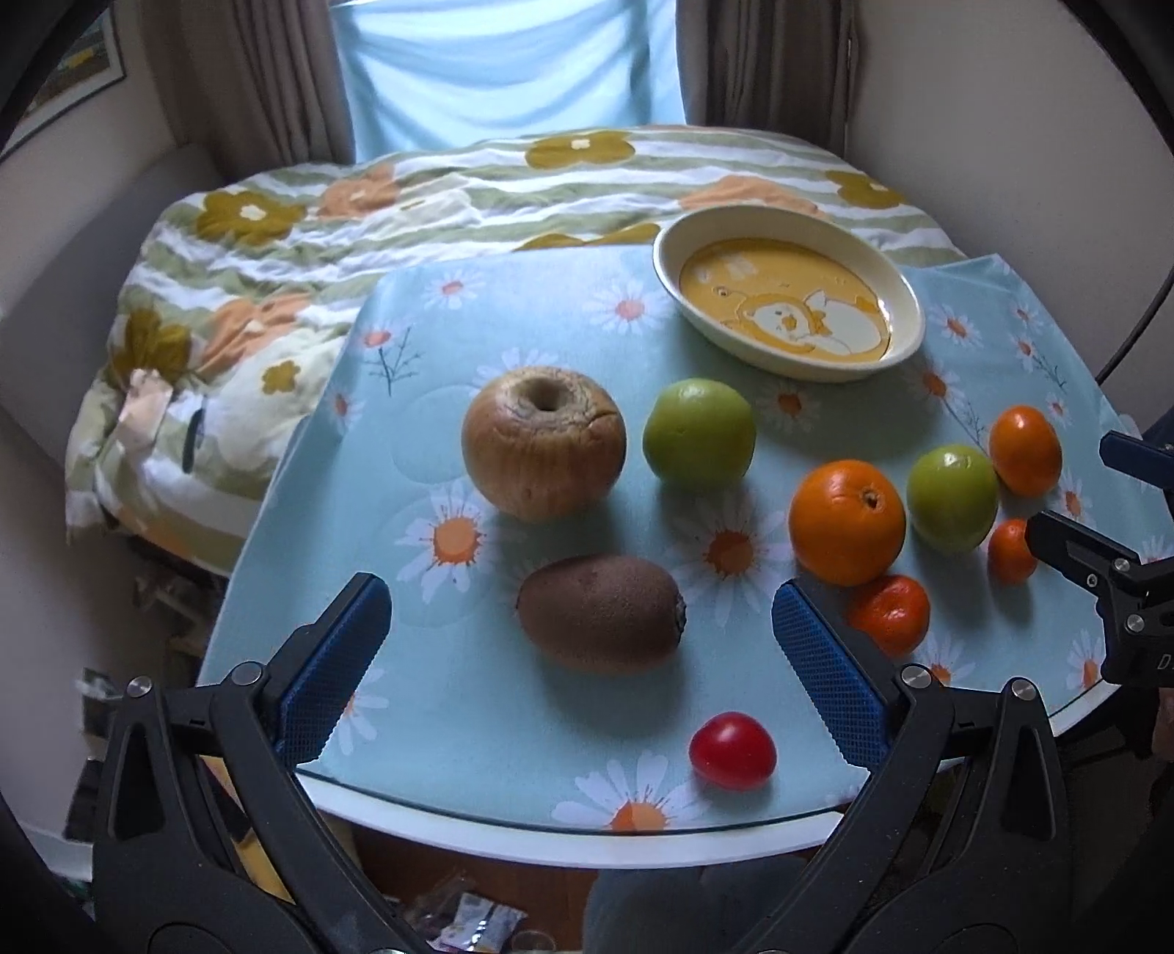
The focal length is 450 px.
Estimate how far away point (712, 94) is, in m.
1.08
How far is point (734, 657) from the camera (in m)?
0.17
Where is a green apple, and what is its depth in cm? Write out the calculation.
Position in the image: (698, 432)
Edge pixels: (689, 489), (710, 380)
Apparent size = √((710 - 689)² + (489 - 380)²) = 111 px
True size ≈ 4.9 cm
Depth = focal length · true size / apparent size = 450 · 4.9 / 111 = 19.9 cm
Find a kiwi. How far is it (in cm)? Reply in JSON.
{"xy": [609, 614], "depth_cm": 15.4}
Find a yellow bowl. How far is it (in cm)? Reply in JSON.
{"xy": [723, 223], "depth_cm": 32.5}
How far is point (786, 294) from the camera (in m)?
0.29
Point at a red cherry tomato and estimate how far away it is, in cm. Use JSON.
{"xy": [731, 750], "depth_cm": 12.9}
